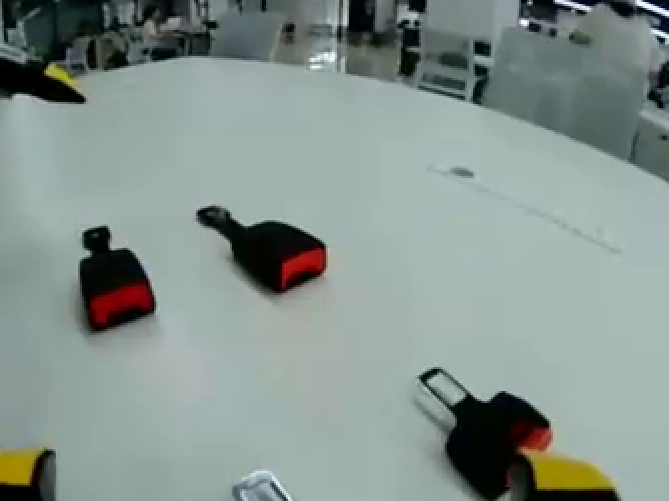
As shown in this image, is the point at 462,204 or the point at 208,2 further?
the point at 208,2

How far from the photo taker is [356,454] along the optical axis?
20.4 cm

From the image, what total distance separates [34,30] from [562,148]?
686.3cm

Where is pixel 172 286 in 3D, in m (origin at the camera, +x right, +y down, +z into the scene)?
(-0.125, 0.028, 0.309)

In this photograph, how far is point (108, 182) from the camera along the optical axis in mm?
474

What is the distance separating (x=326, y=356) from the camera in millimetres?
264

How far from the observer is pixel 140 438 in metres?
0.192

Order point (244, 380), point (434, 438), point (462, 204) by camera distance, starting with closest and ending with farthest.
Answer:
point (434, 438), point (244, 380), point (462, 204)

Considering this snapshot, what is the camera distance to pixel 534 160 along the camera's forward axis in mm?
711

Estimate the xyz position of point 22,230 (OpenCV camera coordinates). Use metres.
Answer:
(-0.329, -0.026, 0.360)

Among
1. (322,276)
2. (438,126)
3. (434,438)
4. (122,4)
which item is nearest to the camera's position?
(434,438)

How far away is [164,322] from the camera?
27.3 centimetres

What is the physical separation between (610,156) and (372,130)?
66.5 cm

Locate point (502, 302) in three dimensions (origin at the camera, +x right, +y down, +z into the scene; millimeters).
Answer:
(143, 41, 334)

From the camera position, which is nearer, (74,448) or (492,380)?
(74,448)

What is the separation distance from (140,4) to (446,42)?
4.949 m

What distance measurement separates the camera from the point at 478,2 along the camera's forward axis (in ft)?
13.914

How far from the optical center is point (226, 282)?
1.049 feet

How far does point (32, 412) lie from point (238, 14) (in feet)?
6.305

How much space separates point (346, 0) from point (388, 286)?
6415mm

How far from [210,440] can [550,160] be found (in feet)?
2.542

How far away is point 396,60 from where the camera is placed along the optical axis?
5271mm

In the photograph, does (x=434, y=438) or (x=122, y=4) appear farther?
(x=122, y=4)
